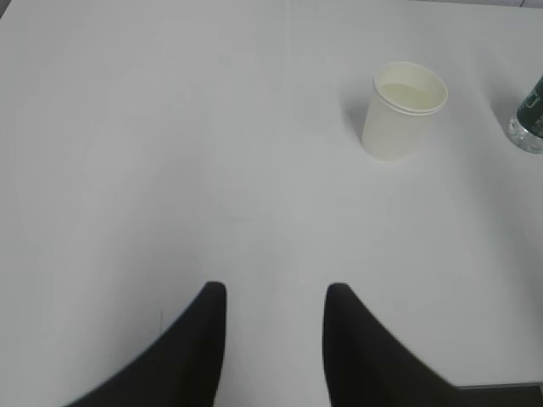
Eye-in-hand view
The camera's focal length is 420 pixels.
[request] Do you know how wide the cup at (410, 92) is, in meters? Leave out the unit.
[reply] 0.060
[request] The cup at (410, 92) from the bottle at (524, 131), distance, in meters? Leave out the unit.
[reply] 0.146
[request] Please tell me the depth of the bottle at (524, 131) as seen from the camera. Report lengths in meters. Leave out the unit.
[reply] 0.476
